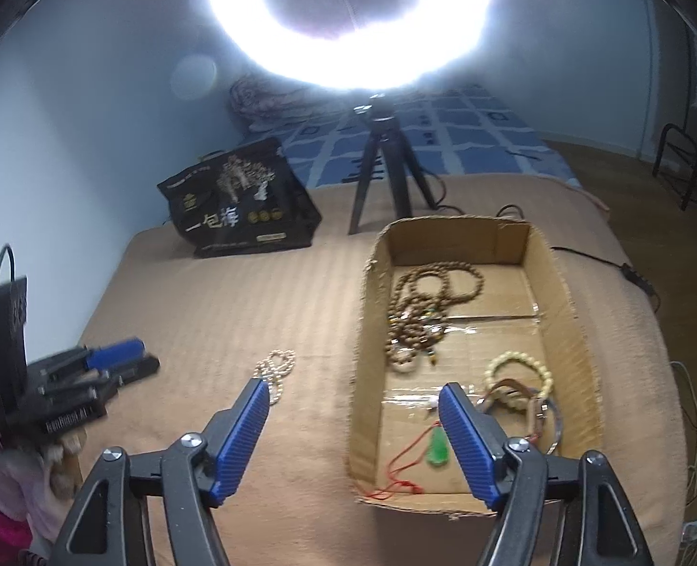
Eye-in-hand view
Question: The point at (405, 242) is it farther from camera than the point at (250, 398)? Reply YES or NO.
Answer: YES

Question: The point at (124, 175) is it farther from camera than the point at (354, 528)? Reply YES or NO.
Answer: YES

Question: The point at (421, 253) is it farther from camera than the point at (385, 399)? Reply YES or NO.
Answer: YES

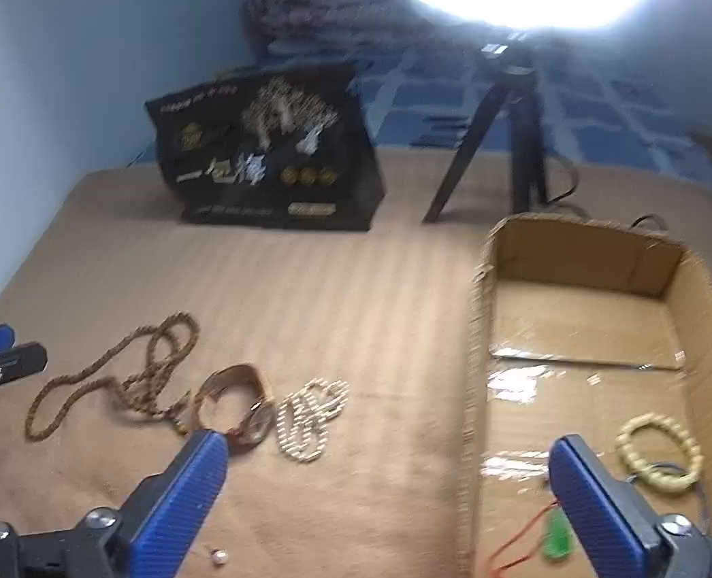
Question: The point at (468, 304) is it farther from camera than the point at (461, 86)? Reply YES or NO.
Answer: NO

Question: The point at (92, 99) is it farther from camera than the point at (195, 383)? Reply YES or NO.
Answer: YES

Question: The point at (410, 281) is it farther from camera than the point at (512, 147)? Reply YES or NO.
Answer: YES

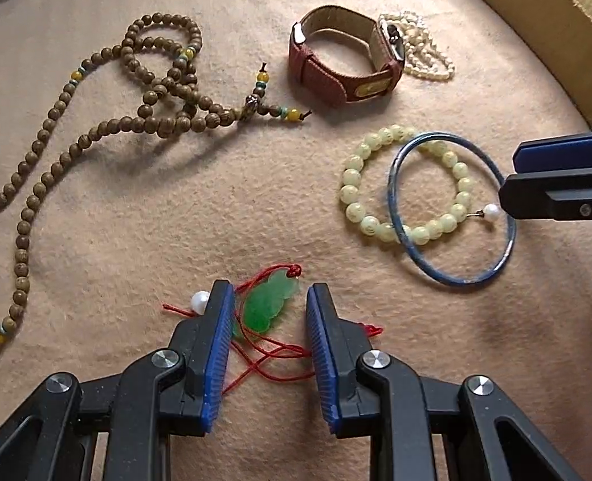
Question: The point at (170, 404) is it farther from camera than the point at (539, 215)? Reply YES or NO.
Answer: NO

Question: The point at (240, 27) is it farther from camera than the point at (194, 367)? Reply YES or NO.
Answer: YES

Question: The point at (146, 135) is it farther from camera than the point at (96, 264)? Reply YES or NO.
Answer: YES

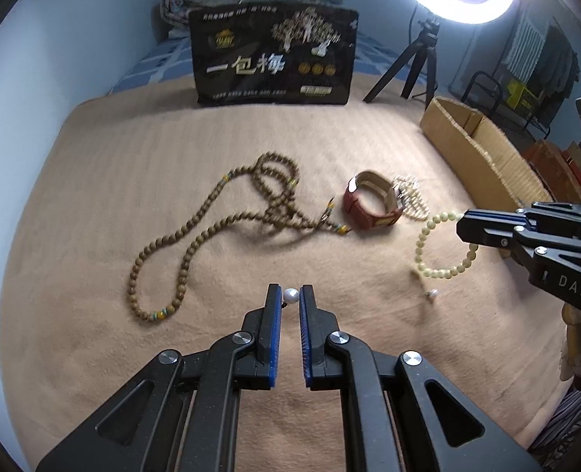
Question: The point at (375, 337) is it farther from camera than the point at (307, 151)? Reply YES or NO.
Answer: NO

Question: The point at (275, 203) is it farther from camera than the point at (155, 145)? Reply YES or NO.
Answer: NO

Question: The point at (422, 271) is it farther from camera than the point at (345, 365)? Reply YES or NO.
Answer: YES

